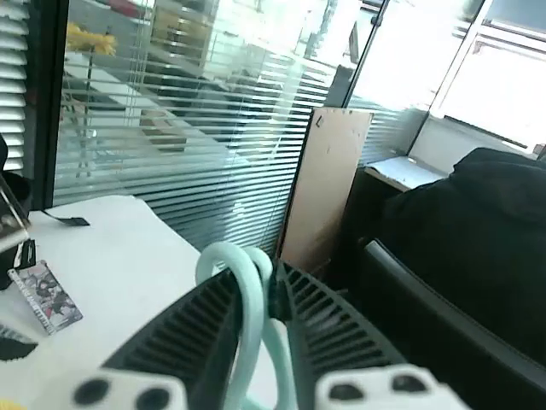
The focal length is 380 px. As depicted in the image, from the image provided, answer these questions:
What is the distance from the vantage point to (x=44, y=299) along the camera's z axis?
501mm

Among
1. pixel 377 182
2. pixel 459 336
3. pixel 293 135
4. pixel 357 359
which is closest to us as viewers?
pixel 357 359

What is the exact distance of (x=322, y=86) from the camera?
124.3 centimetres

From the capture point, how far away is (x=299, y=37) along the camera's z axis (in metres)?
1.060

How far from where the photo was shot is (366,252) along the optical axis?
1.880 ft

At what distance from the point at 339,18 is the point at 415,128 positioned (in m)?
1.004

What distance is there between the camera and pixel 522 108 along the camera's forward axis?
177.3cm

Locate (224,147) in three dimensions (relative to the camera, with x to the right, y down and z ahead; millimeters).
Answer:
(-156, -158, 1049)

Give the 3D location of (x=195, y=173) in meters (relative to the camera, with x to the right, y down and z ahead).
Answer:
(-0.227, -0.083, 1.014)

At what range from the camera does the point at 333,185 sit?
145.3 centimetres

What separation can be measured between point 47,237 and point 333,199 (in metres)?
1.051

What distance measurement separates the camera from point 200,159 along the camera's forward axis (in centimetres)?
100.0

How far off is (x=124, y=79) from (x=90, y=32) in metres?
0.104

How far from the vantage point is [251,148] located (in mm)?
1131

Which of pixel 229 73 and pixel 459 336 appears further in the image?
pixel 229 73

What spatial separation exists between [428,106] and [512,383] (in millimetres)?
1741

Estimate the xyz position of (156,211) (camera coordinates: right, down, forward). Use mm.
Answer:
(-315, 15, 968)

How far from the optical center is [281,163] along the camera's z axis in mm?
1279

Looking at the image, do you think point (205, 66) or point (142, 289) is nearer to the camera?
point (142, 289)

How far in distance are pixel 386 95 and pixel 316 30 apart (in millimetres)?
577

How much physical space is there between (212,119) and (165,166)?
0.167 meters

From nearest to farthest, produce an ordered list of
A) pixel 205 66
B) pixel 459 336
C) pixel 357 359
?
pixel 357 359 → pixel 459 336 → pixel 205 66

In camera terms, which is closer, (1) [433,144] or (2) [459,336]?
(2) [459,336]
